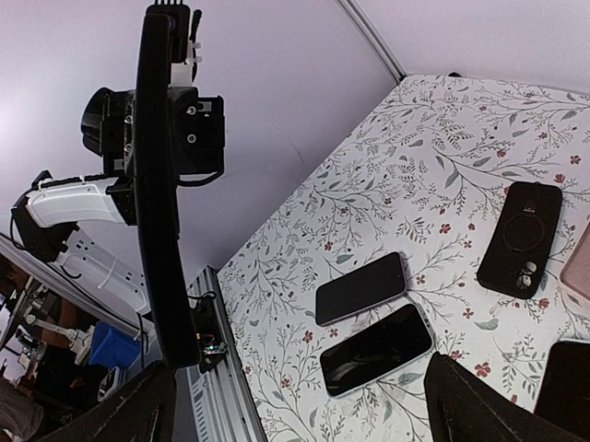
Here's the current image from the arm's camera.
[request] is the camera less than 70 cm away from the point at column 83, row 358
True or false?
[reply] false
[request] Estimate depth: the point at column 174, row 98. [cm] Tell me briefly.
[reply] I'd say 18.3 cm.
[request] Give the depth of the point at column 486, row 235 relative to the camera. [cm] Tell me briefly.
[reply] It's roughly 34.4 cm from the lens.
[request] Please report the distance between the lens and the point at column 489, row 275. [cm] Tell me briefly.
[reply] Somewhere near 30.0 cm.
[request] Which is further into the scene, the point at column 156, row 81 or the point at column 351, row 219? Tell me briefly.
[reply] It's the point at column 351, row 219.
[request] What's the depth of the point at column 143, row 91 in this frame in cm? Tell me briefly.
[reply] I'd say 10.1 cm.
